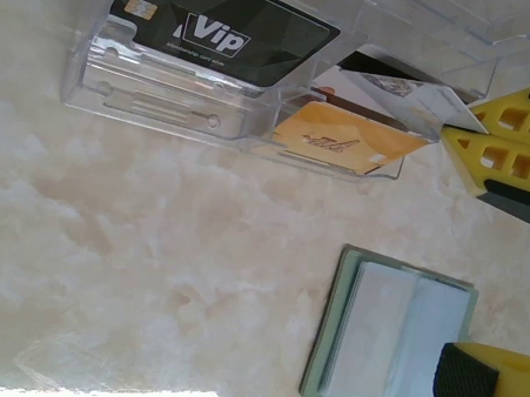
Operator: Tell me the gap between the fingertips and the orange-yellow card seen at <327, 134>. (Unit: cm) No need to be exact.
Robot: 18 cm
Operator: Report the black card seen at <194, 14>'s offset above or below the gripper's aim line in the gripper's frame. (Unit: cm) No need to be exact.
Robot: up by 6 cm
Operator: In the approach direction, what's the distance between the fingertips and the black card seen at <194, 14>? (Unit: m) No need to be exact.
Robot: 0.12 m
